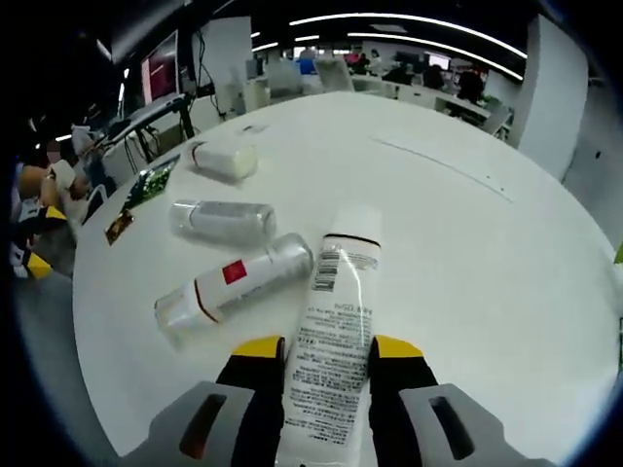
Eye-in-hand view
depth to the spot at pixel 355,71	2.224 m.
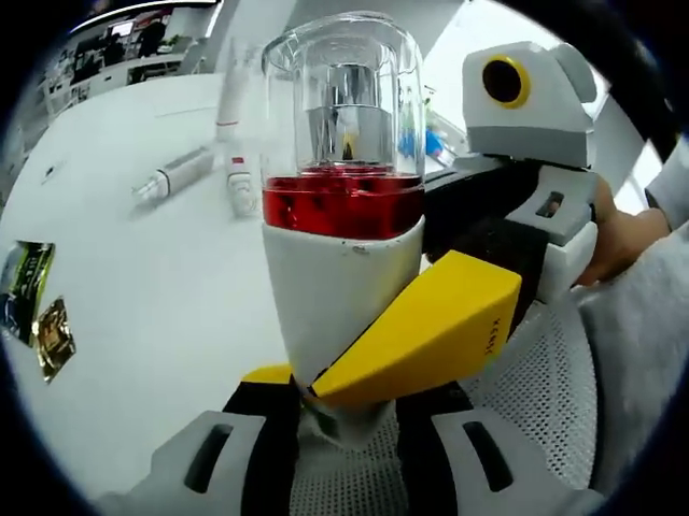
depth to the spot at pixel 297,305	0.060 m.
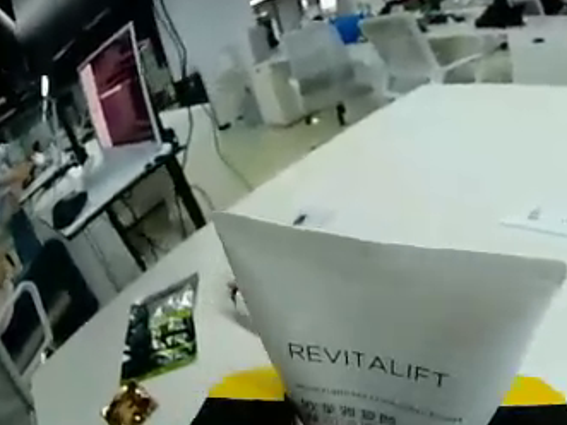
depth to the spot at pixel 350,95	2.512 m.
